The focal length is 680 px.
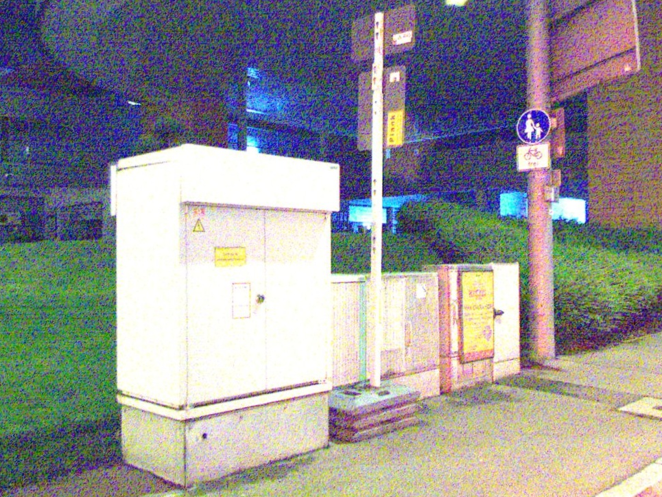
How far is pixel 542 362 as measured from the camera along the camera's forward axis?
26.7ft

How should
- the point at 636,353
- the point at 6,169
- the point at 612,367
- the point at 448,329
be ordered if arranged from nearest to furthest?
the point at 448,329 → the point at 612,367 → the point at 636,353 → the point at 6,169

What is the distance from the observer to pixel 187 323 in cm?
380

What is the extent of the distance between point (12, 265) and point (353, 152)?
44.8m

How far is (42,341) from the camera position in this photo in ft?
20.4

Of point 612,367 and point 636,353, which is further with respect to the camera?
point 636,353

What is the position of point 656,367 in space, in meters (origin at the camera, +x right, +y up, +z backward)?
(3.60, -1.28, -8.06)

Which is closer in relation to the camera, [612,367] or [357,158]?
[612,367]

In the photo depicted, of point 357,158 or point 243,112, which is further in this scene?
point 357,158

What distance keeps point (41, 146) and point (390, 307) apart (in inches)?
2364

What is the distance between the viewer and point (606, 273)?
10.3 meters

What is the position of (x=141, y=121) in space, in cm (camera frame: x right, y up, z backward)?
(-1380, 885, -4834)

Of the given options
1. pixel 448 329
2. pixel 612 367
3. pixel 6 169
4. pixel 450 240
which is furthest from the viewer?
pixel 6 169

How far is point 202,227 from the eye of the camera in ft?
12.8

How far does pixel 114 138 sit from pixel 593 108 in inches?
1467

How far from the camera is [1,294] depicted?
25.6ft

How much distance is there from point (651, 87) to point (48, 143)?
3969cm

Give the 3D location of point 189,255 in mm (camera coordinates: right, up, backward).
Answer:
(-820, -42, -3864)

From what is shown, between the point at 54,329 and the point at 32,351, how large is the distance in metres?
0.77

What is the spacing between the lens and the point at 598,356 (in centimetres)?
875

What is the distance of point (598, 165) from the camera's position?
27169 mm

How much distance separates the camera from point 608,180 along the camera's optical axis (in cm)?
2695

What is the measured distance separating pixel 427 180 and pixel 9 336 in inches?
1753
